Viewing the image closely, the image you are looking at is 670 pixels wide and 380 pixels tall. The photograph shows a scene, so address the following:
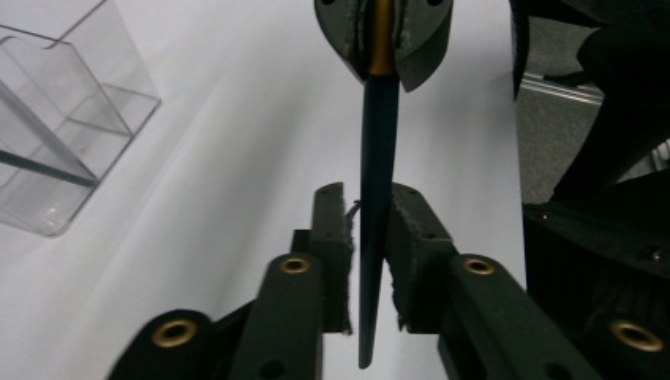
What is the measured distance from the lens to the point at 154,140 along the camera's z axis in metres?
0.255

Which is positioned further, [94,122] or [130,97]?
[130,97]

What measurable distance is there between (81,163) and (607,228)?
44.8 cm

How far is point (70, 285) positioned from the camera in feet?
0.655

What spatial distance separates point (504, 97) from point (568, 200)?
0.764 ft

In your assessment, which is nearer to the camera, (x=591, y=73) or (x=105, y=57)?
(x=105, y=57)

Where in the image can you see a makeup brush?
(376, 159)

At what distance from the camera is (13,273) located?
0.660ft

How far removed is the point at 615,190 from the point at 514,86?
0.201 m

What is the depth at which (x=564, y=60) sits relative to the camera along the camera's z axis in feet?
4.298

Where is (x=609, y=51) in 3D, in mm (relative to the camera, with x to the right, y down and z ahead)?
(250, -126, 310)

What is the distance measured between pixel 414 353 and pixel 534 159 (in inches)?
41.98

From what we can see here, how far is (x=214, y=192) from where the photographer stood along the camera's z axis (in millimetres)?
237

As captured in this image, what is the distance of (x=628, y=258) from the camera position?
29.7 centimetres

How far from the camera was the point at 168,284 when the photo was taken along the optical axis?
0.204m

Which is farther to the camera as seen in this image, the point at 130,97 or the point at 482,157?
the point at 482,157

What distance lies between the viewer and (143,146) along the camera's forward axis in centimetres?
25.1

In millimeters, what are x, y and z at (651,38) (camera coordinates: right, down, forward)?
(278, -133, 300)

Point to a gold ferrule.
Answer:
(381,43)
